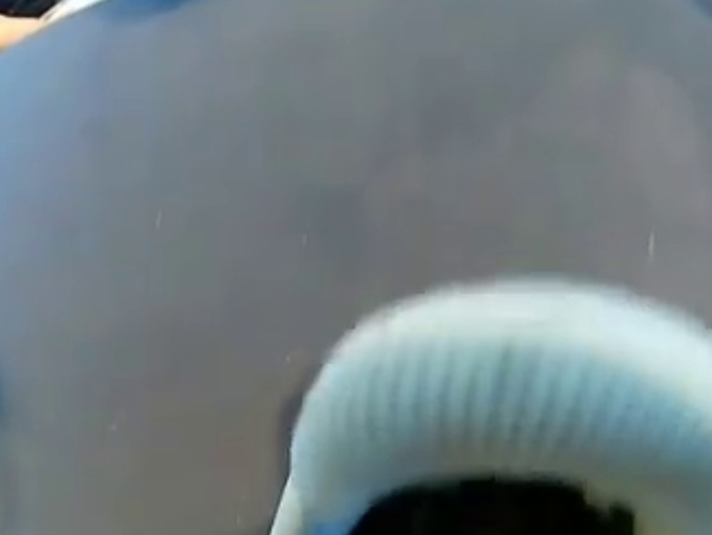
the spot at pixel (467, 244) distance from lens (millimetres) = 156
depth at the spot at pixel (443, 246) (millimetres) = 158
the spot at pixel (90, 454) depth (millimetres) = 153
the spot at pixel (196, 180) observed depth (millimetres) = 192
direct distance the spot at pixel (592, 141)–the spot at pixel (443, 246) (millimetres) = 79
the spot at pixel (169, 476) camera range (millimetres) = 143
